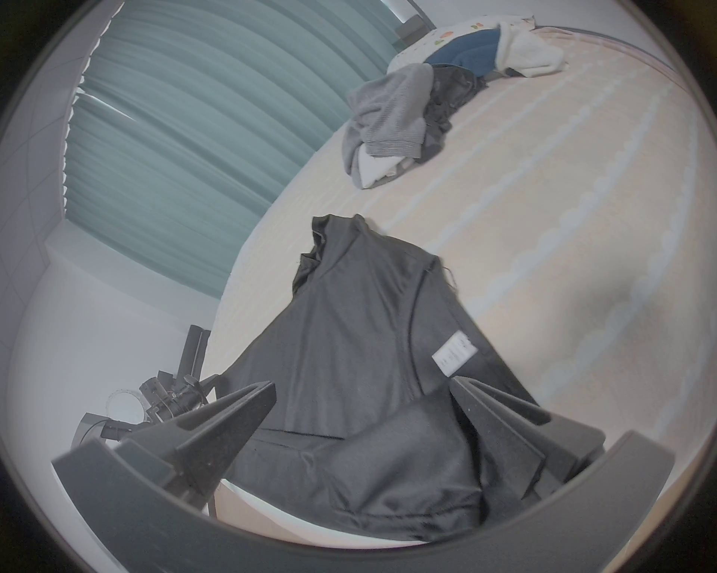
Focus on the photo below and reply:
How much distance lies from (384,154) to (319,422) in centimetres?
37.0

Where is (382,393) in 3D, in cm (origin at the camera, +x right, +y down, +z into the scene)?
(2.3, 9.6, 16.1)

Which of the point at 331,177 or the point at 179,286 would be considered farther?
the point at 179,286

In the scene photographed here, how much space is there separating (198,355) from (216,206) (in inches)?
65.67

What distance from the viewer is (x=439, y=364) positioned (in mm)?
140

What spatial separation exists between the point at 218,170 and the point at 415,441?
1871mm

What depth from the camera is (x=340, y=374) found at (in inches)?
8.07

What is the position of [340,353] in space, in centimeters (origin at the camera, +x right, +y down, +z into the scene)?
(-2.1, 7.8, 22.0)

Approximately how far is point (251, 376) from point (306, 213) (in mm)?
448

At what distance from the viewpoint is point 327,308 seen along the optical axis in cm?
27.0

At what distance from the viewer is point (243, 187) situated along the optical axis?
1342 mm

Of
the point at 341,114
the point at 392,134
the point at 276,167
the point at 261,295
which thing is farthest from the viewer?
the point at 276,167

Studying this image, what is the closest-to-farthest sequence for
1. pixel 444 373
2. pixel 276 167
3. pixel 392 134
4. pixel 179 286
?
1. pixel 444 373
2. pixel 392 134
3. pixel 276 167
4. pixel 179 286

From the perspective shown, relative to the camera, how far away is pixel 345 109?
103.6 cm

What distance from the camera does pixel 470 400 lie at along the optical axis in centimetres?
7.0

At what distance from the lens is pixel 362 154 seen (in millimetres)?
307

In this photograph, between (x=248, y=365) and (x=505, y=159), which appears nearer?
(x=505, y=159)

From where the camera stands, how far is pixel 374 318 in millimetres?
205

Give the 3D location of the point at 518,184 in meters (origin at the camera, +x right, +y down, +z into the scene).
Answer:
(0.159, -0.101, 0.143)

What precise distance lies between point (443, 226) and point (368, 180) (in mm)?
180

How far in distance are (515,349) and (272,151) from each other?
166.9cm

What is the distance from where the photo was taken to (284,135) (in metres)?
1.11
